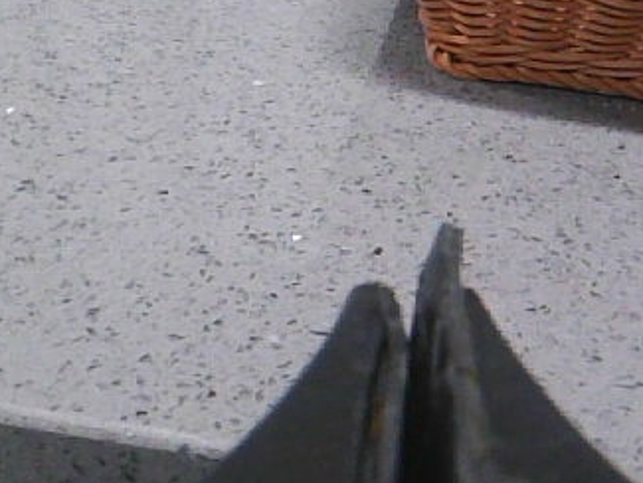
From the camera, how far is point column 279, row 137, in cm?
roughly 29.1 centimeters

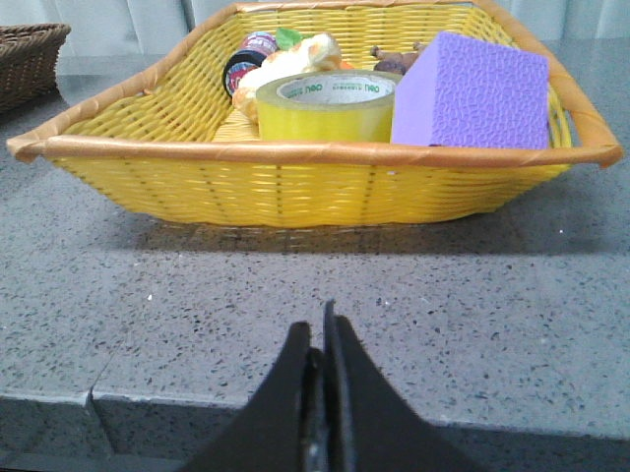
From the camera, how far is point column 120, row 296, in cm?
roughly 24.4 centimeters

